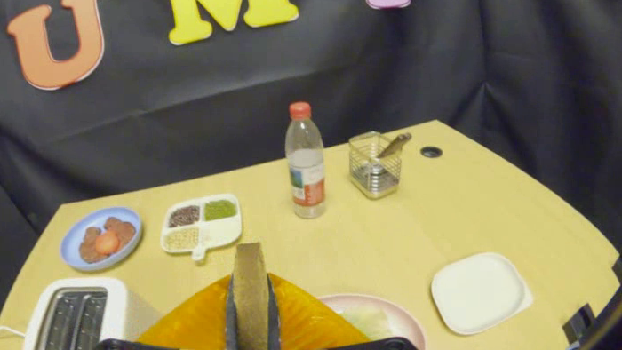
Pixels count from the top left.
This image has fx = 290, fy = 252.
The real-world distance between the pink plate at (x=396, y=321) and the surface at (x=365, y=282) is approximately 10.3 cm.
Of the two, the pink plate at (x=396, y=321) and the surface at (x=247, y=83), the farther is the surface at (x=247, y=83).
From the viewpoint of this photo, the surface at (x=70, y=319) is 16.1 cm away.
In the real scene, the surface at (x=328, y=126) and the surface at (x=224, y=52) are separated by 39.6 cm, point to point.
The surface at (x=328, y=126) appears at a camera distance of 86.6 cm.
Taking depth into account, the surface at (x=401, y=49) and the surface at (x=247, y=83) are 50.0 cm apart.
